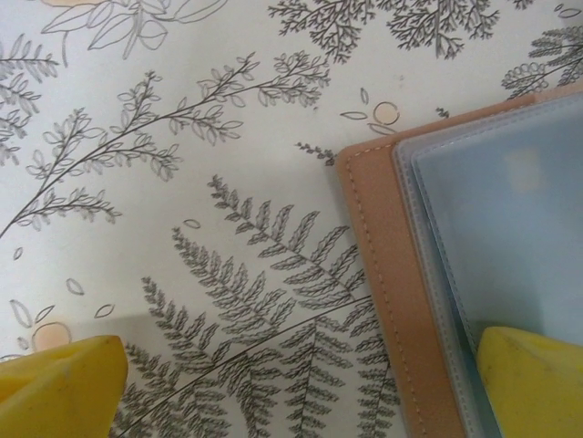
Which is the closer of the two, point (x=135, y=412) or point (x=506, y=381)? Answer in a sentence.
Point (x=506, y=381) is closer to the camera.

Along the viewing direction, how far away is point (x=30, y=38) in cm? Roughly is fine. Answer in a sentence.
It's roughly 12 cm from the lens.

what's the real distance point (x=534, y=126) to point (x=506, y=381)
Give it in cm. Roughly is fine. Tell me briefly.
Straight line: 7 cm.

In the actual world, point (x=30, y=38) is how far from point (x=135, y=412) in cm? Roughly is fine. Tell me briefly.
About 13 cm apart.

How much distance separates the camera from point (x=107, y=323) in cm? Roughly is fine. Tell me briefly.
11 cm or so.

Where along the depth axis is point (x=51, y=392), counting from the camera in cm? Roughly is fine. Tell me briefly.
7 cm.

